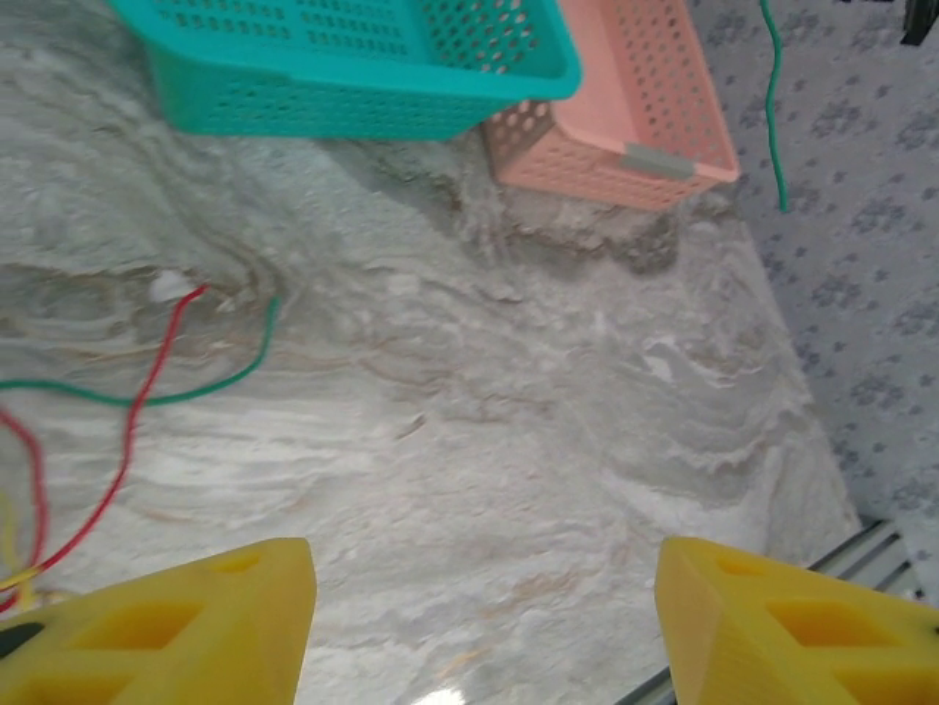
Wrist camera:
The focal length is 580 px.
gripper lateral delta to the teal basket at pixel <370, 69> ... 2.1 inches to the left
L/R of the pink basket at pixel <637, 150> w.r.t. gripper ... right
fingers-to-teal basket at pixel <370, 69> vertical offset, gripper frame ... 3.0 inches up
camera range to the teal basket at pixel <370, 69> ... 10.6 inches
